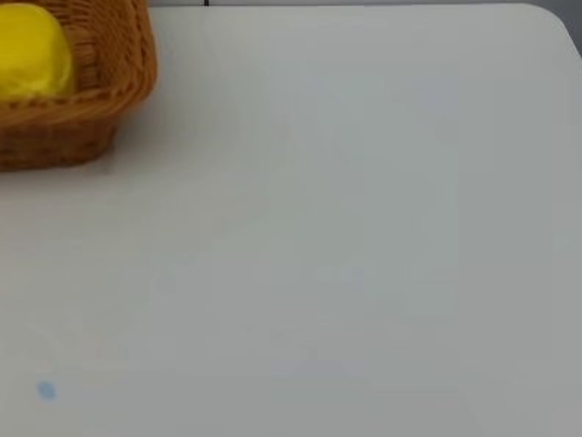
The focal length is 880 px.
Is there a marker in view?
No.
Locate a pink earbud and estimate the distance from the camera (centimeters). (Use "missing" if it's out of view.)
missing
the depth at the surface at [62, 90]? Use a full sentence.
The range from the camera to the surface at [62, 90] is 51.6 cm.
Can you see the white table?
Yes.
